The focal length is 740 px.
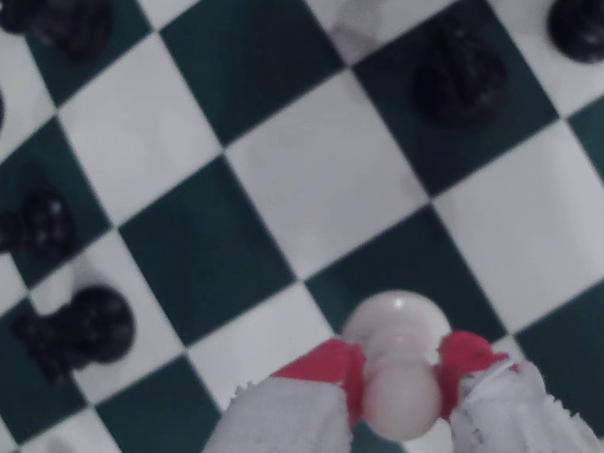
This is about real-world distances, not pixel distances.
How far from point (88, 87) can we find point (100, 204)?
1.23 inches

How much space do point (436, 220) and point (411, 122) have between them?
0.076 ft

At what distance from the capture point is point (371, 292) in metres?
0.171

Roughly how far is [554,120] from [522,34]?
0.022m

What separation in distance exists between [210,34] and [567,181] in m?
0.093

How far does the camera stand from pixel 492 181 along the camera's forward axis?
163 millimetres

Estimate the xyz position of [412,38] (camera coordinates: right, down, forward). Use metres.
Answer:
(0.025, -0.044, 0.164)

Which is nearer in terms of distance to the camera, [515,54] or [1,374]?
[515,54]

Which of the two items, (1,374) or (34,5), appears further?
(1,374)

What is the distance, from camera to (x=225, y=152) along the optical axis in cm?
17.7

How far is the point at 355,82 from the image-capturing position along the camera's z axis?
16.8 centimetres

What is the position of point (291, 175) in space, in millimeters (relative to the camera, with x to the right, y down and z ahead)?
(-3, -12, 173)

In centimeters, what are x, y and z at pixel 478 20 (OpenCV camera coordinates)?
(4.0, -4.8, 16.1)

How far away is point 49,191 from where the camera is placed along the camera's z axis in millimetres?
189

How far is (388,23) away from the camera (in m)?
0.165

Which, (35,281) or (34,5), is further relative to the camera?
(35,281)

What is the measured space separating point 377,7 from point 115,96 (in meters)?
0.071

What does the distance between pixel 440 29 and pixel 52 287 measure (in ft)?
0.413

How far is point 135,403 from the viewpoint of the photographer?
188mm

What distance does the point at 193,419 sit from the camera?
184 millimetres

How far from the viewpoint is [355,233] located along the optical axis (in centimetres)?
17.1
